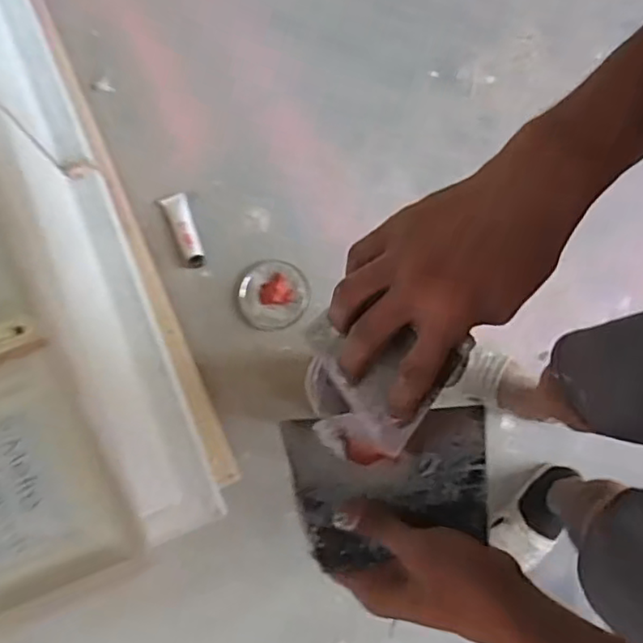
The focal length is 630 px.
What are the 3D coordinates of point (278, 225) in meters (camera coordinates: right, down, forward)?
(-0.093, -0.210, 1.376)

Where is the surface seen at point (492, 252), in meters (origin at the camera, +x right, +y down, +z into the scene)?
(0.100, -0.040, 0.367)

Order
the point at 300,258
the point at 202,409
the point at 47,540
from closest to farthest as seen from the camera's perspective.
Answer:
the point at 47,540 → the point at 202,409 → the point at 300,258

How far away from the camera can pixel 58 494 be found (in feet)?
1.63

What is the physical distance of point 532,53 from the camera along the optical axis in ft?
4.78

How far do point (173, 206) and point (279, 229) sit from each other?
0.791 feet

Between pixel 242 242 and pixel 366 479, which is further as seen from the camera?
pixel 242 242

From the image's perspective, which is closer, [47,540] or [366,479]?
[366,479]

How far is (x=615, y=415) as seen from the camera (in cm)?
73.1

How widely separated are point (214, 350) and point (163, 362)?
11.69 inches

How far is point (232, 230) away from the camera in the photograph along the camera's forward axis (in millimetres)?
1381

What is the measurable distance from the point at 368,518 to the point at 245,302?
0.98 meters

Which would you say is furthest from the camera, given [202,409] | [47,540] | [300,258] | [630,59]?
[300,258]

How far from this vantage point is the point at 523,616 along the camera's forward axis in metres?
0.39

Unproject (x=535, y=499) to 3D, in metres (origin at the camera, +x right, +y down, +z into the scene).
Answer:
(0.420, 0.348, 1.231)

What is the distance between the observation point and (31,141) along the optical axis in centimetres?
95.8

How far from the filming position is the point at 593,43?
4.752 feet

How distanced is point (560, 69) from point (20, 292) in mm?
1360

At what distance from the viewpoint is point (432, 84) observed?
1.46 m

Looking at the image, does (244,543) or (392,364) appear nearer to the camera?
(392,364)

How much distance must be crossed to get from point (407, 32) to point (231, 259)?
0.68 m

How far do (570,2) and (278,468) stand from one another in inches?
48.71

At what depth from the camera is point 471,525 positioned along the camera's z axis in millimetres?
429
